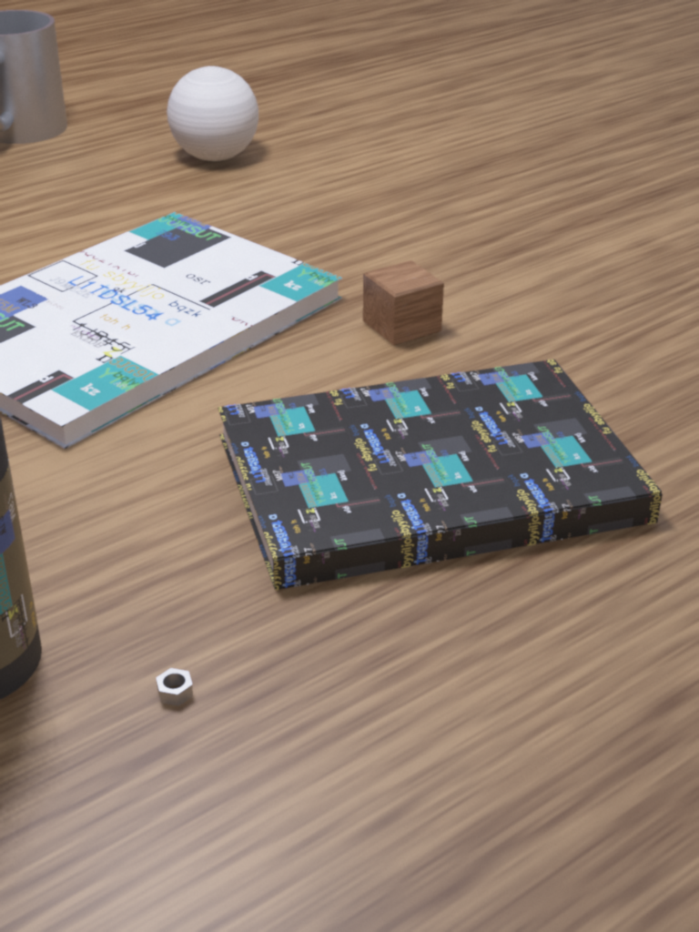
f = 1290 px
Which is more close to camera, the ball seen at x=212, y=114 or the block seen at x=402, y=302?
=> block
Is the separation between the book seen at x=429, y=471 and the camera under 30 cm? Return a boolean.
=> False
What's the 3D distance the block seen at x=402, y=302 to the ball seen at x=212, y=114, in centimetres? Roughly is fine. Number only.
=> 28
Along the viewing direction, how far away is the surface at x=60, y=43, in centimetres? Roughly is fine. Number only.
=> 119
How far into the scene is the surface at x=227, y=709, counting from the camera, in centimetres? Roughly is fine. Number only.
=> 50
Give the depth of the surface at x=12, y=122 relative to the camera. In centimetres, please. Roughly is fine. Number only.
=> 97
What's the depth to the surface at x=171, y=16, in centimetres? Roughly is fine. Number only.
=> 126
